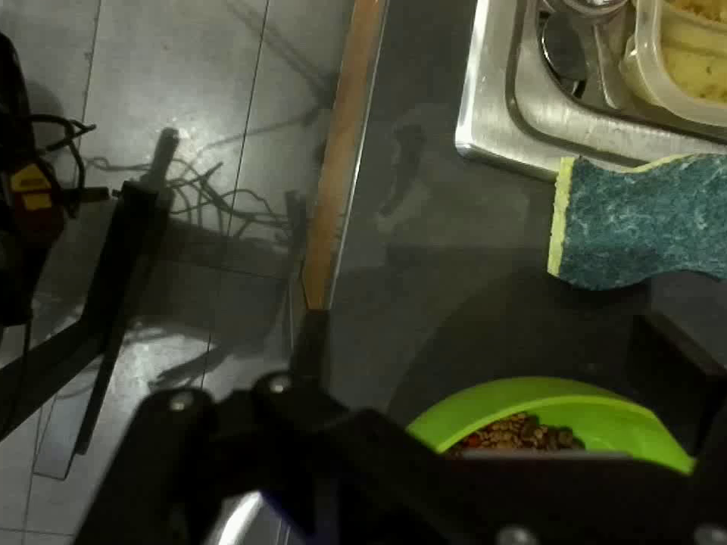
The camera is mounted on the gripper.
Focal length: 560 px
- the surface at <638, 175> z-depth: 29.3 centimeters.
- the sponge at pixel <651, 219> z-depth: 29.7 centimeters.
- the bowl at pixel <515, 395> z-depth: 24.3 centimeters.
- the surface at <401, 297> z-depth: 30.6 centimeters.
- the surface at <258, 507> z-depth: 39.5 centimeters.
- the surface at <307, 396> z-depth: 11.1 centimeters.
